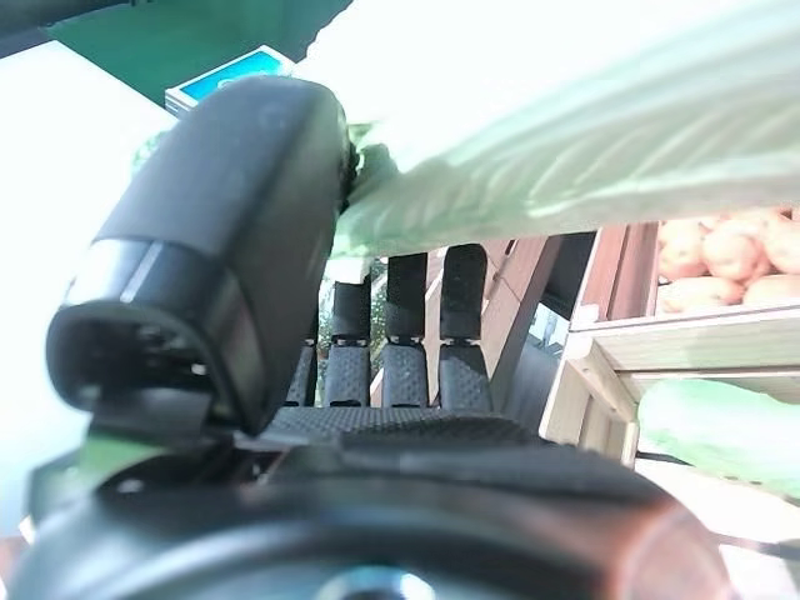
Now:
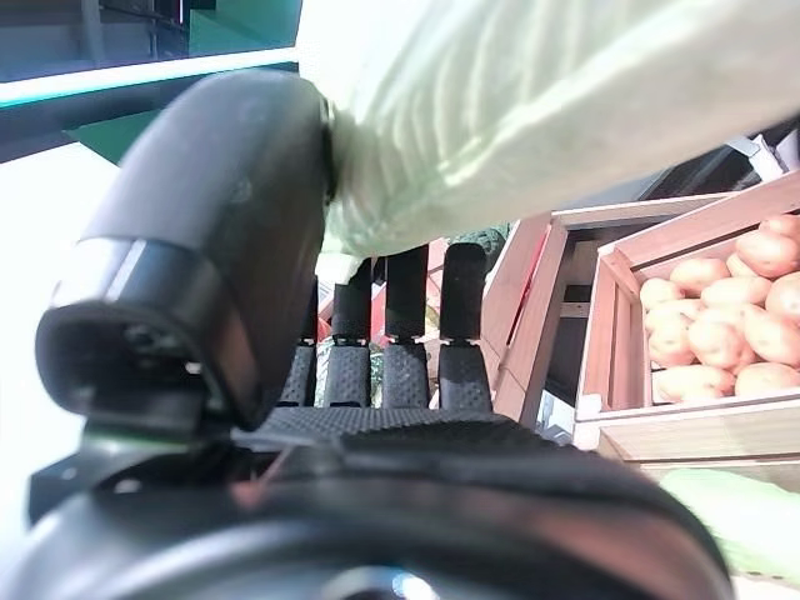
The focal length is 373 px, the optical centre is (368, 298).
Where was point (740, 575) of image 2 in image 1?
[718, 479]
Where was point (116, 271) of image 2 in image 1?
moved
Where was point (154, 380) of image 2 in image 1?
on the gripper
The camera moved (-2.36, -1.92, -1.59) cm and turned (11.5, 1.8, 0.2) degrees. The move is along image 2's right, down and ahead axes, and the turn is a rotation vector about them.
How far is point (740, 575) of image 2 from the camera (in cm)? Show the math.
Same point in image 1: (718, 479)
Lens distortion: too large to triangulate
Depth ~ 32.1 cm
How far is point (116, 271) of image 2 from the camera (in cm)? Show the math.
Same point in image 1: it moved, so can't triangulate
Depth ~ 4.3 cm
